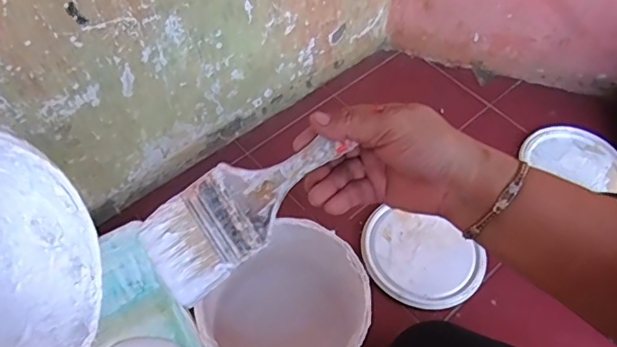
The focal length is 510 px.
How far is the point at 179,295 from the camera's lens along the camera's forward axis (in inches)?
15.34

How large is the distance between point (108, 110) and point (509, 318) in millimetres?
594

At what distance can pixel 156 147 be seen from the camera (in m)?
0.752

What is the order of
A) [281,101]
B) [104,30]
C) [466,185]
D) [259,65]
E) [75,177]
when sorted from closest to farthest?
[466,185]
[104,30]
[75,177]
[259,65]
[281,101]

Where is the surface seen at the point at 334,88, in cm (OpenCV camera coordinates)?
(4.7, -15.5, 93.6)

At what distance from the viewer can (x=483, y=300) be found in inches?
27.96

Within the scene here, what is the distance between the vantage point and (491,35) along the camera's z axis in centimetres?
90.8

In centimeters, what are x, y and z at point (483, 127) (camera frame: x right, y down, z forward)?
(30.6, -8.1, 90.1)

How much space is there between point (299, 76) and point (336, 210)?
0.535 metres

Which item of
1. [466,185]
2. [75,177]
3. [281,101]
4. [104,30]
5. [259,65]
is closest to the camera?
[466,185]

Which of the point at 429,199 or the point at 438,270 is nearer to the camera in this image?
the point at 429,199

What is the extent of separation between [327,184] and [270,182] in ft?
0.144

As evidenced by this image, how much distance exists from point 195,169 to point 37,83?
320 millimetres

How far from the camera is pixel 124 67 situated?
24.48 inches

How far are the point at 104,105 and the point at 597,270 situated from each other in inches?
21.98

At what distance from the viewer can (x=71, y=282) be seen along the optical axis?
0.357 meters

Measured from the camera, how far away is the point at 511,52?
0.922m

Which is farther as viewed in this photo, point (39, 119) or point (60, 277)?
point (39, 119)

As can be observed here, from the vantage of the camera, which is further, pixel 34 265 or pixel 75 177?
pixel 75 177

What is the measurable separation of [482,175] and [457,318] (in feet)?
1.353

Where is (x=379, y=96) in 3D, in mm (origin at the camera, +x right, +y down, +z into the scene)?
(127, -139, 921)

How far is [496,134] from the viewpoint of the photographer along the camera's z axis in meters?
0.900

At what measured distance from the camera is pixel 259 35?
0.743 m
